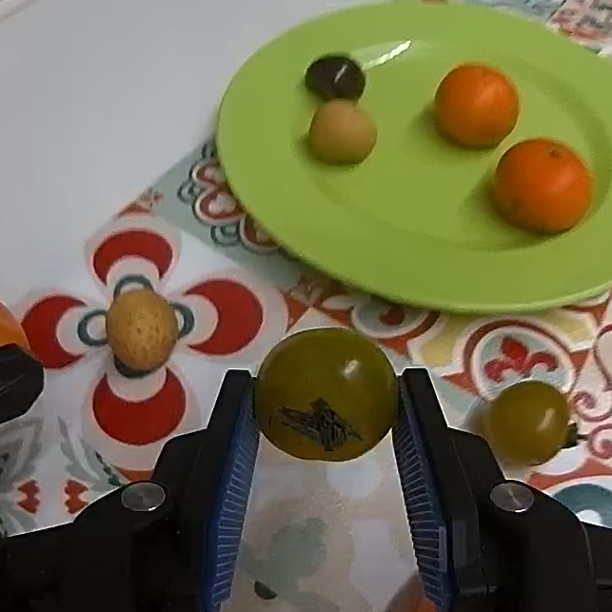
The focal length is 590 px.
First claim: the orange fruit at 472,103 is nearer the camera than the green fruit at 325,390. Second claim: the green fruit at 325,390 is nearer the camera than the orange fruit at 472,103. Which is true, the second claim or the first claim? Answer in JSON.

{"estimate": "the second claim"}

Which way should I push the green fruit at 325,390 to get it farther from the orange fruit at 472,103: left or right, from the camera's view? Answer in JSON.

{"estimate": "left"}

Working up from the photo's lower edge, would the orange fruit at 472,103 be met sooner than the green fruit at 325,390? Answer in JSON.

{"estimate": "no"}

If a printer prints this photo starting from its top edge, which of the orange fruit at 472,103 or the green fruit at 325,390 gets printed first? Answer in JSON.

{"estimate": "the orange fruit"}

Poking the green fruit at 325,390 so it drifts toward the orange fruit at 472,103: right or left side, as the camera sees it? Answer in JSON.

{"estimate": "left"}

